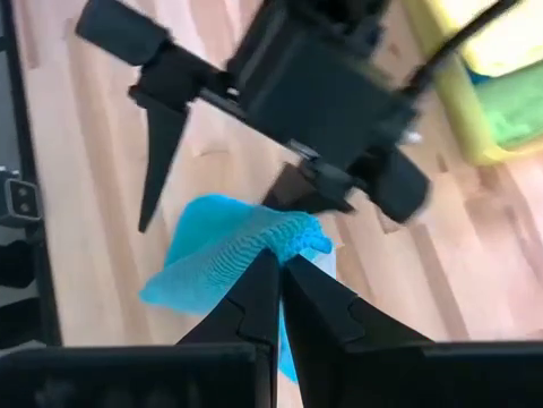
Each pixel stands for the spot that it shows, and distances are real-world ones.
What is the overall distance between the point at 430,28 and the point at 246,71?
35.5cm

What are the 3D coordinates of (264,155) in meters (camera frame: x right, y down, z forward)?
(-0.009, -0.054, 0.417)

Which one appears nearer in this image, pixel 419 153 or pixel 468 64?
pixel 468 64

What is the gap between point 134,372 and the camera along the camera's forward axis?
34 mm

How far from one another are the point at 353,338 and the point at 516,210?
1.331ft

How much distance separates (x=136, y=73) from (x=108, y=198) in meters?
0.162

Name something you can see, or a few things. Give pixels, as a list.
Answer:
- teal towel [291, 236]

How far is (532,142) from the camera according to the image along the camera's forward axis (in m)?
0.394

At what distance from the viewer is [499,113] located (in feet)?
1.278

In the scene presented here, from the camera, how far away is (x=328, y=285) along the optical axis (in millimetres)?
82

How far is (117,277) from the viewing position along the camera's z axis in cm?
39.8

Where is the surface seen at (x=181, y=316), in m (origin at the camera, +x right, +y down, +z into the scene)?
(-0.096, 0.119, 0.386)

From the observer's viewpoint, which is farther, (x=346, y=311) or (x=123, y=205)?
(x=123, y=205)

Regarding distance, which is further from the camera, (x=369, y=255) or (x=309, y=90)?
(x=369, y=255)

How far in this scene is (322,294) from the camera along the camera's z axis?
0.256 ft

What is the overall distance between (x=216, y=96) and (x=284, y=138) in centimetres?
4.0

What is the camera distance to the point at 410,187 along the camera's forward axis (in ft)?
0.645

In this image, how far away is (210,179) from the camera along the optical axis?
0.416m
